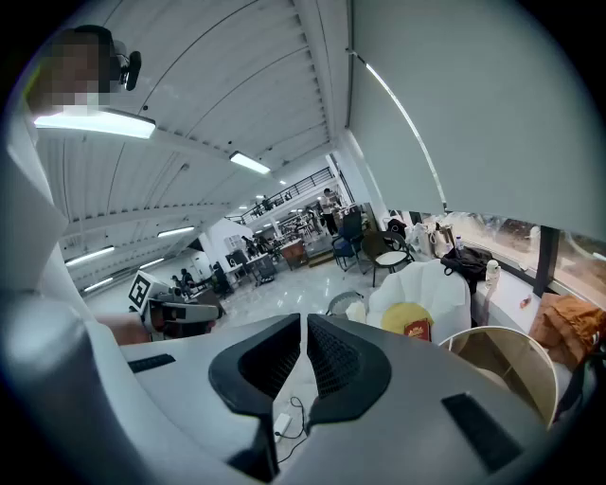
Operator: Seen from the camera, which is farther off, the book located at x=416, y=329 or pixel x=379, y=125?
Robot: pixel x=379, y=125
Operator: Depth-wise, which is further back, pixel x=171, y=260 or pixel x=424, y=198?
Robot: pixel x=171, y=260
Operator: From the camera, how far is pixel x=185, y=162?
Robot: 169 cm
